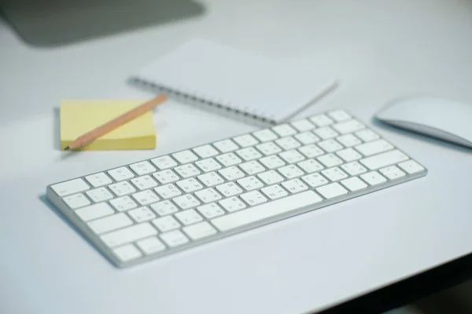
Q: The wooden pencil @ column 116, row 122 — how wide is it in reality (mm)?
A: Just about 7 mm.
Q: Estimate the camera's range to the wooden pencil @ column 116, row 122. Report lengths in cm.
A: Estimated at 88.6 cm.
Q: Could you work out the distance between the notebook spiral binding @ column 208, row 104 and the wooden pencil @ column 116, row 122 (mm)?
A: Just about 105 mm.
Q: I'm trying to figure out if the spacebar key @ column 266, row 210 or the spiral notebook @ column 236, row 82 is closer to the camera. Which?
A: The spacebar key is nearer the lens.
